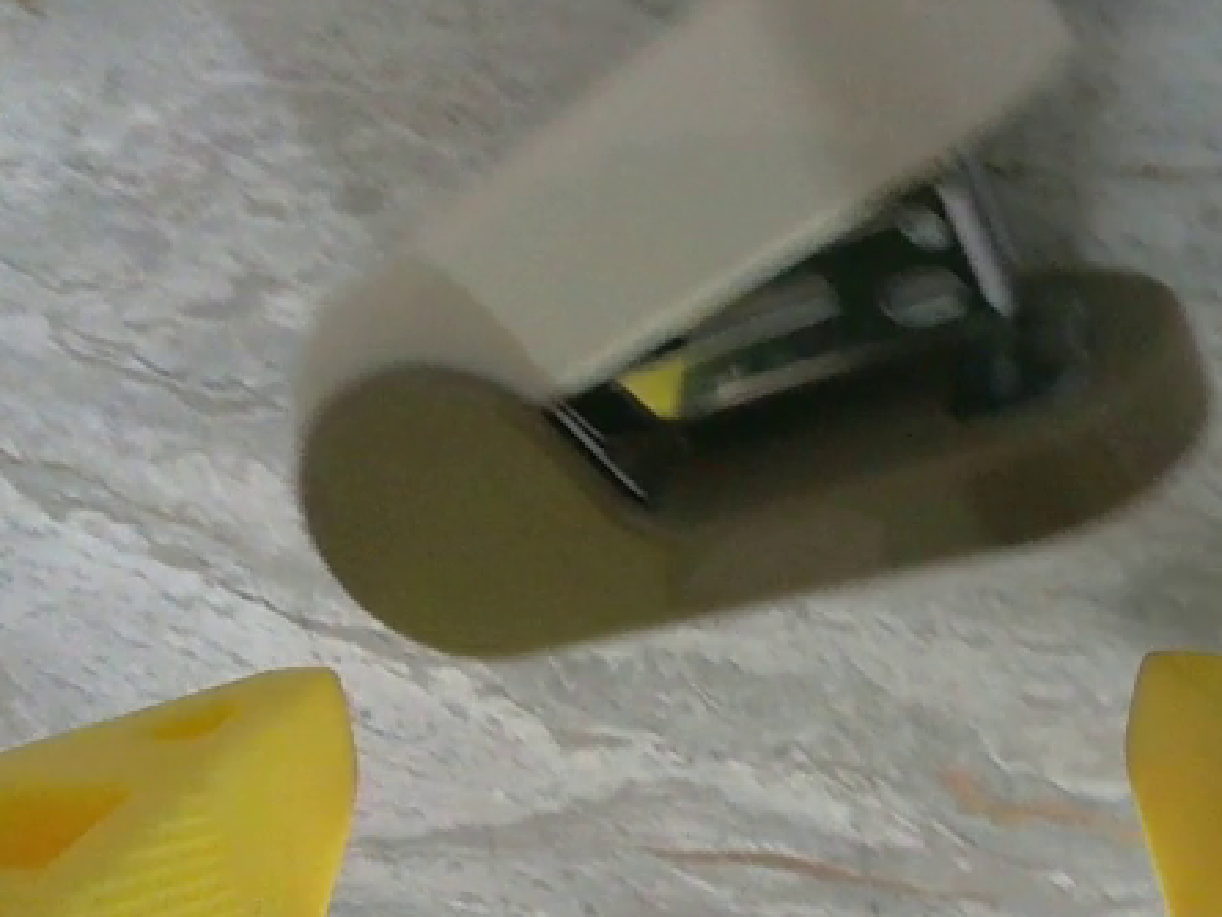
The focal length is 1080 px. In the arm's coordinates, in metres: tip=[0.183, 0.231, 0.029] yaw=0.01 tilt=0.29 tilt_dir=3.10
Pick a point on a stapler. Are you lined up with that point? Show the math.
Stapler: at (726, 333)
Spot straight below the gripper: (787, 584)
Gap right in the image ≈ 0.000 m
Gap up in the image ≈ 0.038 m
Image right, in the arm's axes = (cos(yaw), sin(yaw)) = (cos(0.01), sin(0.01)) = (1.000, 0.010)
Image up, in the arm's axes = (-sin(yaw), cos(yaw)) = (-0.010, 1.000)
Move = gap right · image right + gap up · image up = 0.000 · (1.000, 0.010) + 0.038 · (-0.010, 1.000) = (0.000, 0.038) m
New position = tip + move = (0.183, 0.231) + (0.000, 0.038) = (0.183, 0.269) m
Distance to move = √(0.000² + 0.038²) = 0.038 m
Lined up (within 0.02 m)? 0.038 ≥ 0.02, so no
